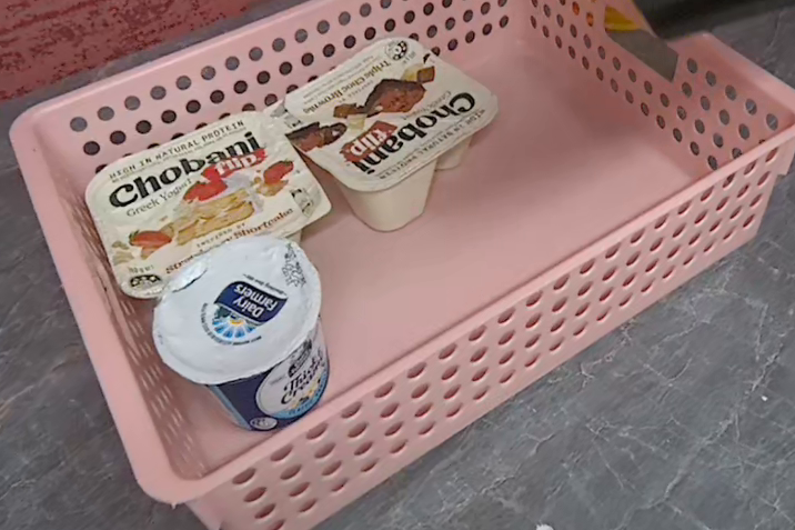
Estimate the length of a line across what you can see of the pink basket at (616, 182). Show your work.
Real span ≈ 34.4 cm
Edge pixels: (89, 354), (788, 88)
Span in pixels = √((788 − 89)² + (354 − 88)²) = 748 px
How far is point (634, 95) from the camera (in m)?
0.48
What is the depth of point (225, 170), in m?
0.41
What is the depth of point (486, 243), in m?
0.43
